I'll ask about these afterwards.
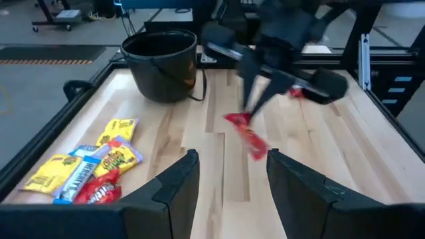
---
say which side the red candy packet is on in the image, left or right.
Left.
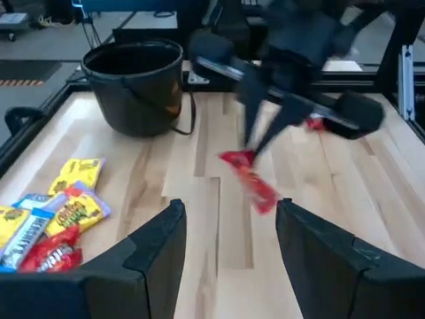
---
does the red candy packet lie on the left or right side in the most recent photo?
Left.
